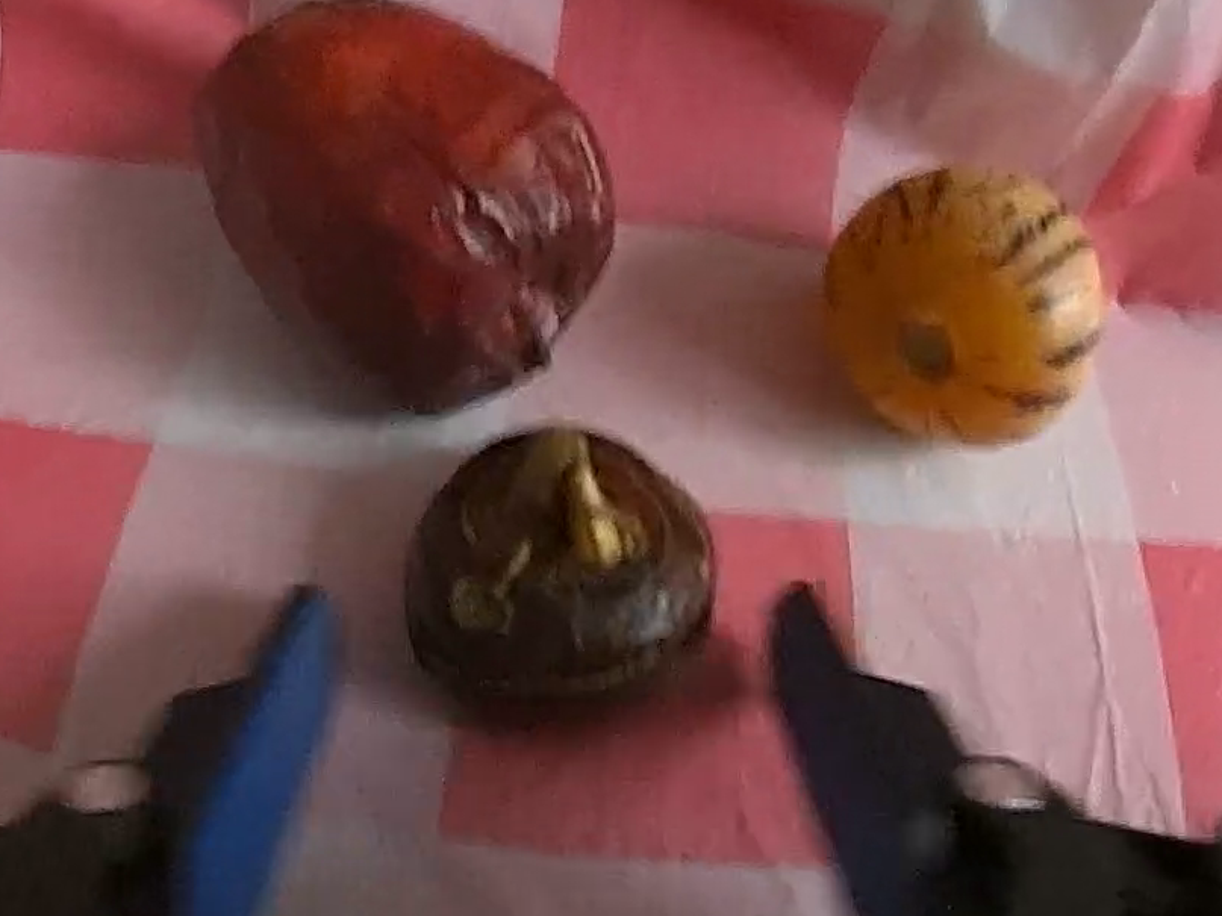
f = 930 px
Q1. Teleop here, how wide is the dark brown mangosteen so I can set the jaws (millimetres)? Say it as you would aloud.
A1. thirty-nine millimetres

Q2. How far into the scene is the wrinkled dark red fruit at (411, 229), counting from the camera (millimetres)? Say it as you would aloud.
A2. one hundred twenty millimetres

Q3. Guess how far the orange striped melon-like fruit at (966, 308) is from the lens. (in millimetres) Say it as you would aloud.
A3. one hundred twenty-five millimetres

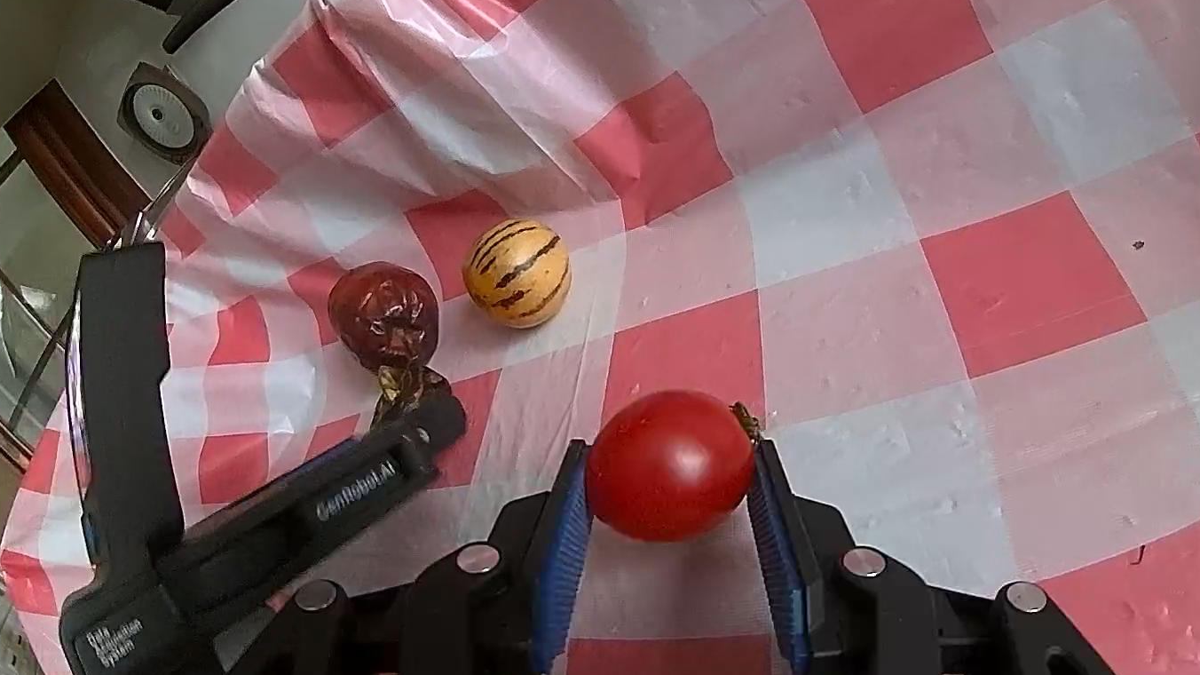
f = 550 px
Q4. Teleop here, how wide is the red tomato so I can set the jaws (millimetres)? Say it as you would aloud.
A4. thirty-three millimetres

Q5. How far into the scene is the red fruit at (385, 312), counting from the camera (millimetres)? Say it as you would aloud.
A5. two hundred thirty-two millimetres

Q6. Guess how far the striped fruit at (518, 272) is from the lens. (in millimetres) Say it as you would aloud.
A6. two hundred five millimetres

